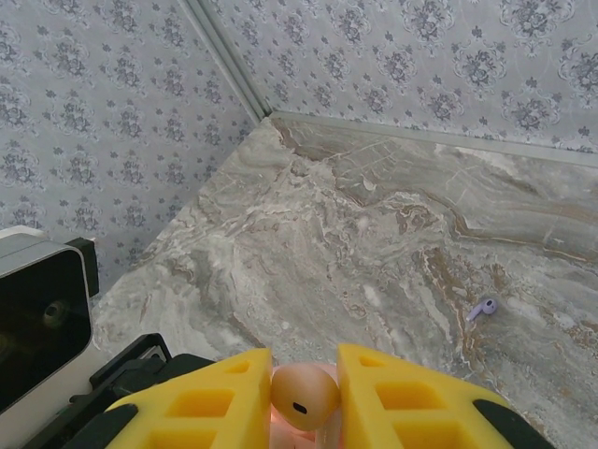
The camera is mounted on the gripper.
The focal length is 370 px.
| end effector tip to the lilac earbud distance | 13.3 in |
